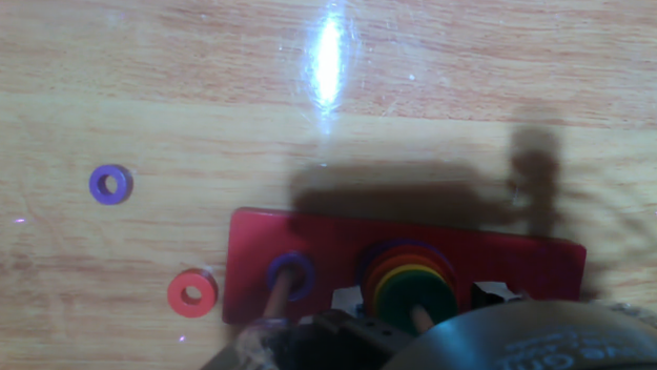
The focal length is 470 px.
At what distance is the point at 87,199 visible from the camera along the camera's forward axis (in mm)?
246

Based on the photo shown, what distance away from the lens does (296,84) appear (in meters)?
0.239

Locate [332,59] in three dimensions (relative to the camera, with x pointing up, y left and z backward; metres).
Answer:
(0.063, -0.002, -0.238)

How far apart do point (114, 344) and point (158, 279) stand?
0.144ft

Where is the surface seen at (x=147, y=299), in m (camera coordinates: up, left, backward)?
(-0.060, 0.095, -0.253)

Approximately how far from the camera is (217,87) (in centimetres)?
23.9

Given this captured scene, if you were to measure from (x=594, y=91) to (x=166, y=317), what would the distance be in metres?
0.250

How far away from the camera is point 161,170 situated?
0.244m

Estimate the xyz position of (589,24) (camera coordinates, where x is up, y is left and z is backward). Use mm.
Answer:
(79, -129, -236)

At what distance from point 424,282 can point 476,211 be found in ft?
0.229

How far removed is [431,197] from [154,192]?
0.469 feet

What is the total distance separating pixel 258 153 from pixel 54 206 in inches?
4.25

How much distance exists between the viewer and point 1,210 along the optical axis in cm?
24.7

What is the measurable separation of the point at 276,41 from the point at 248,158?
6.0 centimetres

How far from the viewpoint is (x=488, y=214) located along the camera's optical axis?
24.8 centimetres

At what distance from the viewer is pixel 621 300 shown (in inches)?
10.00

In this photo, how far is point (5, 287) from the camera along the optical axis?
25.2 cm

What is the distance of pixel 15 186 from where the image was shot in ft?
0.804
